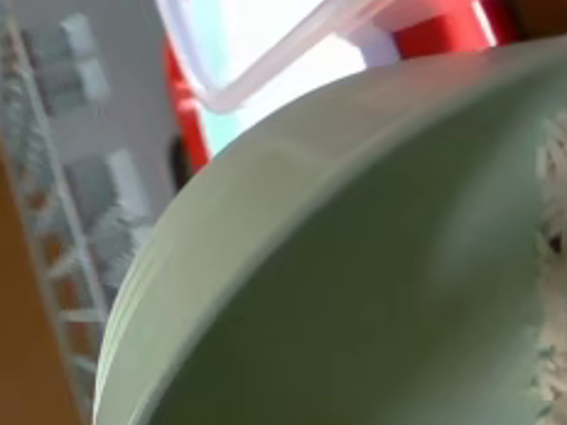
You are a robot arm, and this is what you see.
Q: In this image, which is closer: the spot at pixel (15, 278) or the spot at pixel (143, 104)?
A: The spot at pixel (143, 104) is nearer.
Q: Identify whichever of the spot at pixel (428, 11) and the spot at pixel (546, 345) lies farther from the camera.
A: It's the spot at pixel (428, 11).
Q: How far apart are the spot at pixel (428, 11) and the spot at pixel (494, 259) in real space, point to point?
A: My estimate is 151 mm.
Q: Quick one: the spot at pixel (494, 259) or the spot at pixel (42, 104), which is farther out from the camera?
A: It would be the spot at pixel (42, 104).
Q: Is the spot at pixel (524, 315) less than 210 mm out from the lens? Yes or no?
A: yes
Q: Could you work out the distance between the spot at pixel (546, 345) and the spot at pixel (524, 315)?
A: I'd say 6 mm.
